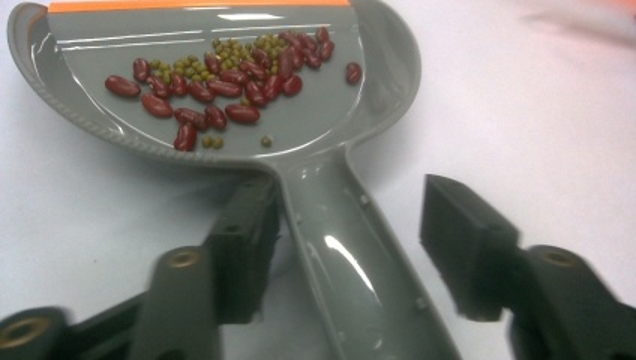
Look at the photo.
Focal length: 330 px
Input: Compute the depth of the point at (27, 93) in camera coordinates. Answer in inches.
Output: approximately 5.4in
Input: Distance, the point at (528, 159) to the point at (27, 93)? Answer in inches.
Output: approximately 9.6in
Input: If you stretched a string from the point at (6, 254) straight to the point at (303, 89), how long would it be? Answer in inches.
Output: approximately 5.5in
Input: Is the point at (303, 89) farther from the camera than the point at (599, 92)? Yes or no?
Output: no
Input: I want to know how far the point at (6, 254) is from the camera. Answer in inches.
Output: approximately 4.3in
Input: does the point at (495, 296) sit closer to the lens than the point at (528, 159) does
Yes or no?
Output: yes
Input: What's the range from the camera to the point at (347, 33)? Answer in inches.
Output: approximately 8.2in
